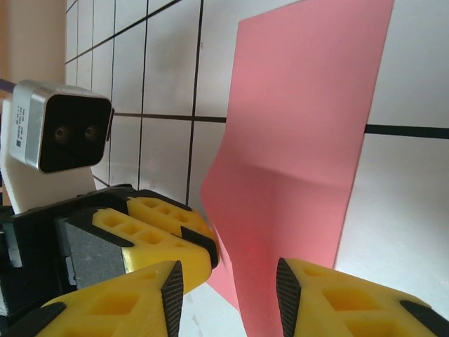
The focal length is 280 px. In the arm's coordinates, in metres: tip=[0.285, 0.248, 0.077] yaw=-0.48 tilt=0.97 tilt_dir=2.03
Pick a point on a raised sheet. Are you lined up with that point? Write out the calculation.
Raised sheet: pixel (302, 126)
Going straight down, the gripper lands at: (333, 243)
Offset right in the picture ≈ -0.014 m
Offset up in the picture ≈ 0.060 m
Picture right, in the arm's axes = (cos(yaw), sin(yaw)) = (cos(-0.48), sin(-0.48)) = (0.887, -0.462)
Picture up, in the arm's axes = (-sin(yaw), cos(yaw)) = (0.462, 0.887)
Move = offset right × picture right + offset up × picture up = -0.014 × (0.887, -0.462) + 0.060 × (0.462, 0.887) = (0.015, 0.060) m
New position = tip + move = (0.285, 0.248) + (0.015, 0.060) = (0.300, 0.308) m
Length of the move = √(0.015² + 0.060²) = 0.062 m
Lined up (within 0.02 m)? 0.062 ≥ 0.02, so no
